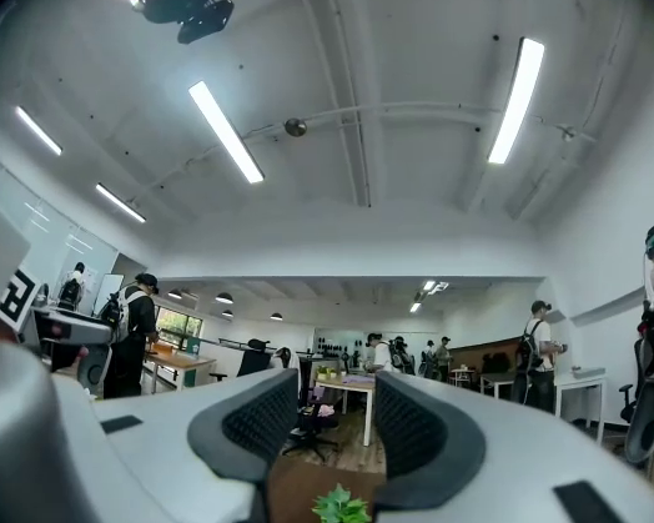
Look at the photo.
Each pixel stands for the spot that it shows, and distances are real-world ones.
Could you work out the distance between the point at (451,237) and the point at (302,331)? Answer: ~458 cm
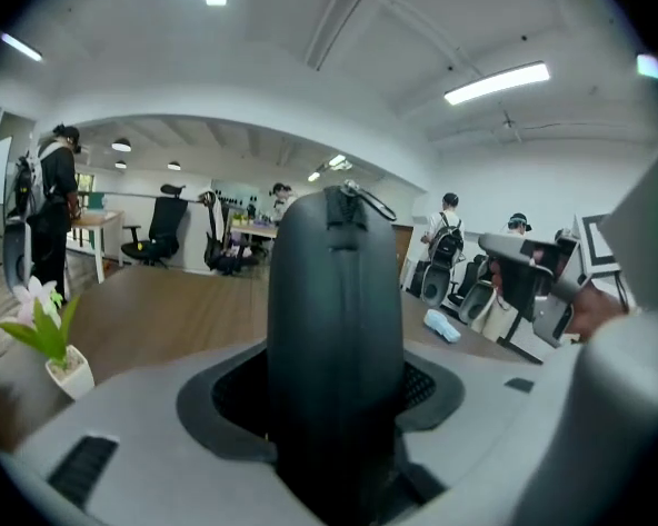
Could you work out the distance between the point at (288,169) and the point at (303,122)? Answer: ~320 cm
